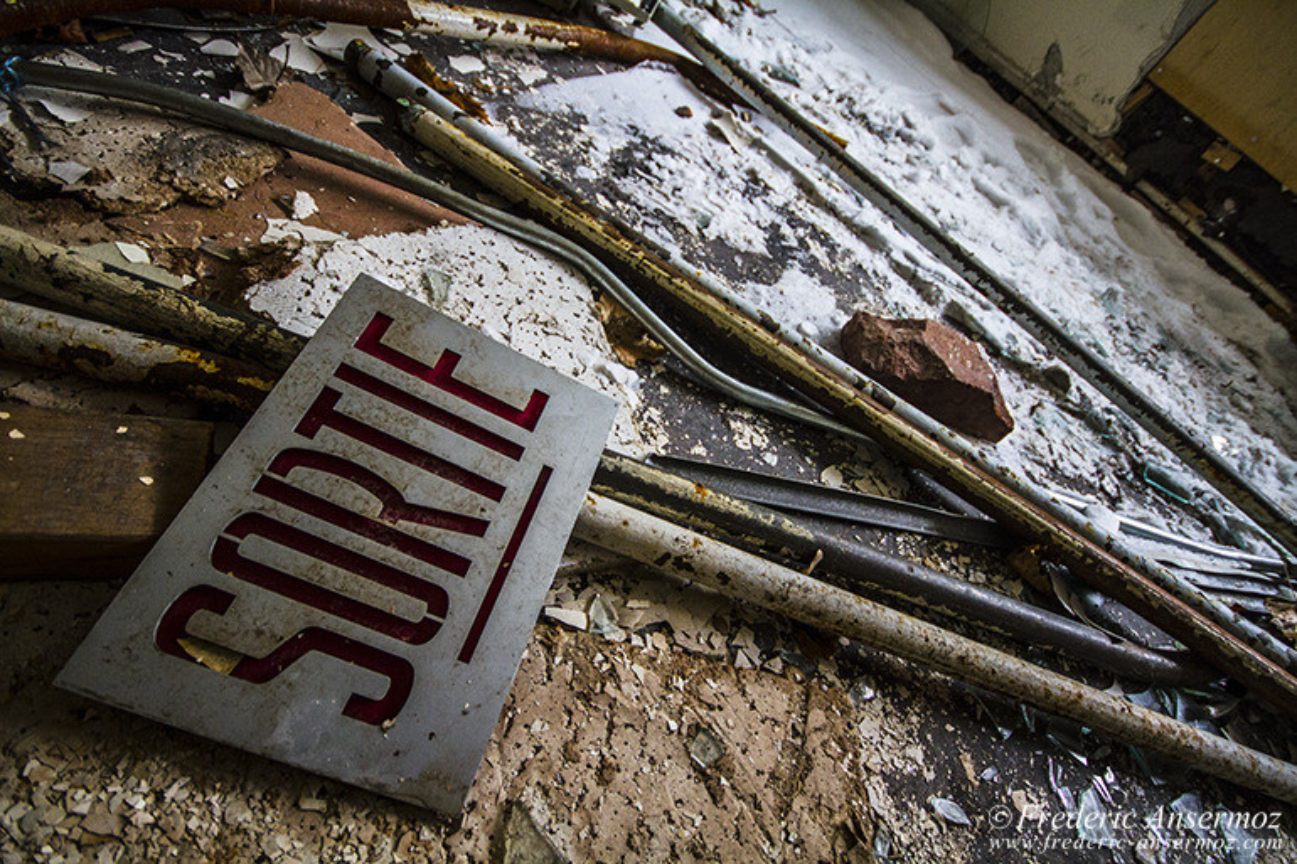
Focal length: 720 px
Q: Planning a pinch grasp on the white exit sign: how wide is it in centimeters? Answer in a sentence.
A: The real-world width of the white exit sign is close to 26.0 cm.
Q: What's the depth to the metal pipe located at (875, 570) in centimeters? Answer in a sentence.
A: The metal pipe located at (875, 570) is at a depth of 52.6 cm.
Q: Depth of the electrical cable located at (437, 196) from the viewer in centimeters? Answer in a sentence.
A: The electrical cable located at (437, 196) appears at a camera distance of 58.7 cm.
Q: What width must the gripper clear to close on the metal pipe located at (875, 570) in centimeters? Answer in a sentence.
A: A grasp on the metal pipe located at (875, 570) requires a jaw opening of about 2.8 cm.
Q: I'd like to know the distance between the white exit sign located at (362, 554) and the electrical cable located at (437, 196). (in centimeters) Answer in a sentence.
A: The electrical cable located at (437, 196) lies at a distance from the white exit sign located at (362, 554) of about 32.8 cm.
